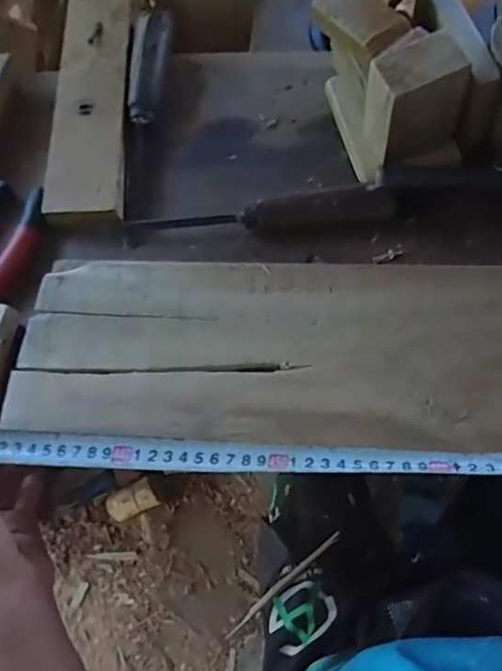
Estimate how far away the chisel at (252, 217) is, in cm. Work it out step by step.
Edges: (122, 231), (396, 200)
True span ≈ 21.5 cm
Span in the image = √((396 - 122)² + (231 - 200)²) = 276 px
Focal length ≈ 550 px
Depth = focal length × true span / span in the image = 550 × 21.5 / 276 = 42.8 cm
